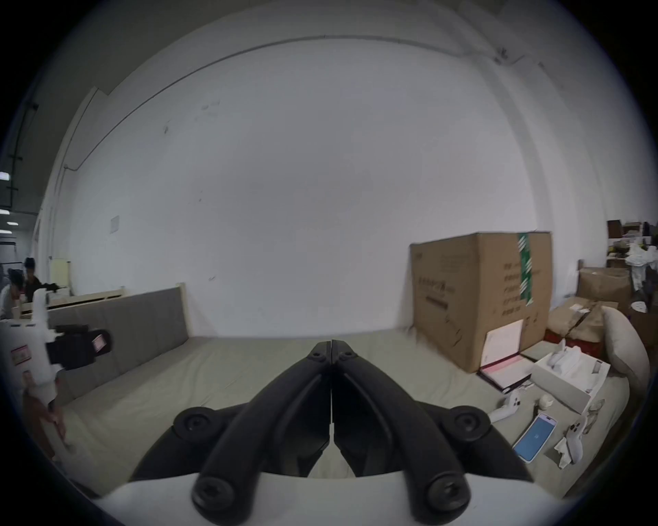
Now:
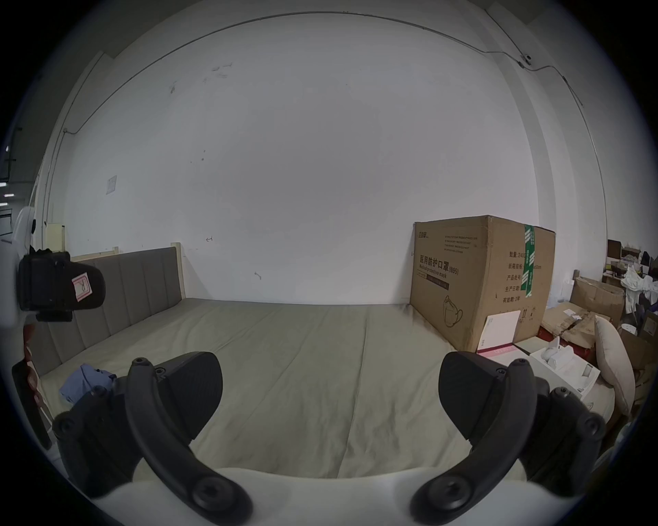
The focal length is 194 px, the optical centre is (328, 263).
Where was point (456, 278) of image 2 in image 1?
[453, 298]
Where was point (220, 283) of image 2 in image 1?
[226, 320]
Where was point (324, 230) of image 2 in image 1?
[321, 263]
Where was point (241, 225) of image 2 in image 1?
[241, 263]
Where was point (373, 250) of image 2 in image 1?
[371, 277]
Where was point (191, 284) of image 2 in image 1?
[198, 322]
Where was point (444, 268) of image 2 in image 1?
[441, 289]
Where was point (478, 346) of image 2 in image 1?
[481, 363]
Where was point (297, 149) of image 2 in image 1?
[288, 185]
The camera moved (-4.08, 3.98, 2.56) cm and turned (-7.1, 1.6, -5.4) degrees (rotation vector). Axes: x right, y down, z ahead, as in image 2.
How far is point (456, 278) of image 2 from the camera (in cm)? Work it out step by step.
Same point in image 1: (453, 298)
Lens distortion: too large to triangulate
Estimated depth ≈ 66.4 cm
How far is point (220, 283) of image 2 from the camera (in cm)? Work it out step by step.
Same point in image 1: (226, 320)
Lens distortion: too large to triangulate
Estimated depth ≈ 111.4 cm
